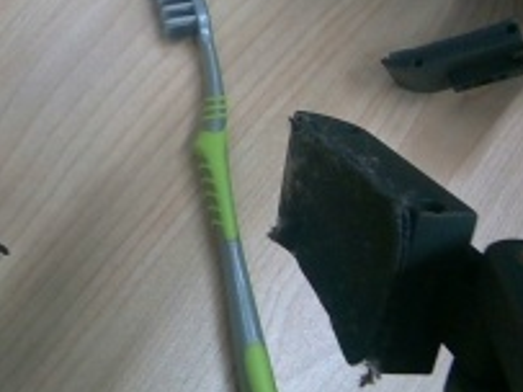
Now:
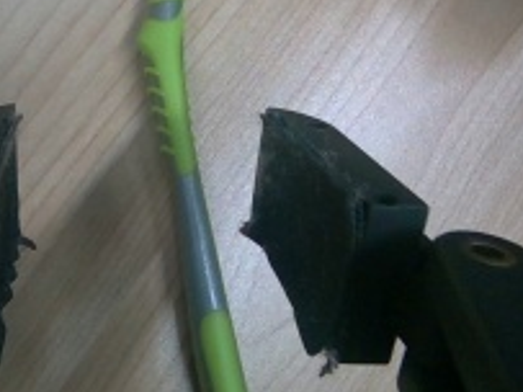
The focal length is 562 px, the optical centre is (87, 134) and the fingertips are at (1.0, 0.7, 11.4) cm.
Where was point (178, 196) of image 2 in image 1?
[225, 256]
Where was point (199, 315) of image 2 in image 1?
[243, 346]
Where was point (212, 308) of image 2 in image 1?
[252, 340]
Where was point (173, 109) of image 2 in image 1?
[222, 193]
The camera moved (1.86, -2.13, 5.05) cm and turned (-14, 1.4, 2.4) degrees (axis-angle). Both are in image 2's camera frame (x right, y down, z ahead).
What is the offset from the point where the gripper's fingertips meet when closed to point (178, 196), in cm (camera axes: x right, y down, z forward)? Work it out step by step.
Same point in image 1: (225, 256)
Lens distortion: small
With the camera's turn undone = (225, 256) rotated by (14, -1.4, -2.4) degrees = (210, 111)
Disparity in y = 111 - 196 = -85 px
Pixels from centre = 111 - 134 = -23 px
Depth = (focal length × move down - pixels from centre × move ahead) / disparity = (562 × (-2.13) - (-23) × 5.05) / (-85) = (-1197.06 - (-116.15)) / (-85) = -1080.91 / (-85) = 12.7 cm
Right of the camera = (x - centre x) × depth / focal length = (178 - 87) × 12.7 / 562 = 2.1 cm
Down from the camera = (y - centre y) × depth / focal length = (196 - 134) × 12.7 / 562 = 1.4 cm
From the fingertips = (right, down, depth) - fingertips = (2.1, 1.4, 12.7) - (1.0, 0.7, 11.4) = (1.1, 0.7, 1.3) cm
Would the fingertips close on that exact spot? maybe
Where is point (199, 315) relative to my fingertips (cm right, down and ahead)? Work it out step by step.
Same point in image 1: (243, 346)
Lens distortion: small
With the camera's turn undone = (243, 346) rotated by (14, -1.4, -2.4) degrees = (225, 193)
Disparity in y = 193 - 315 = -122 px
Pixels from centre = 193 - 134 = 59 px
Depth = (focal length × move down - pixels from centre × move ahead) / disparity = (562 × (-2.13) - 59 × 5.05) / (-122) = (-1197.06 - 297.95) / (-122) = -1495.01 / (-122) = 12.3 cm
Right of the camera = (x - centre x) × depth / focal length = (199 - 87) × 12.3 / 562 = 2.5 cm
Down from the camera = (y - centre y) × depth / focal length = (315 - 134) × 12.3 / 562 = 4.0 cm
From the fingertips = (right, down, depth) - fingertips = (2.5, 4.0, 12.3) - (1.0, 0.7, 11.4) = (1.5, 3.3, 0.9) cm
Would the fingertips close on that exact spot? no
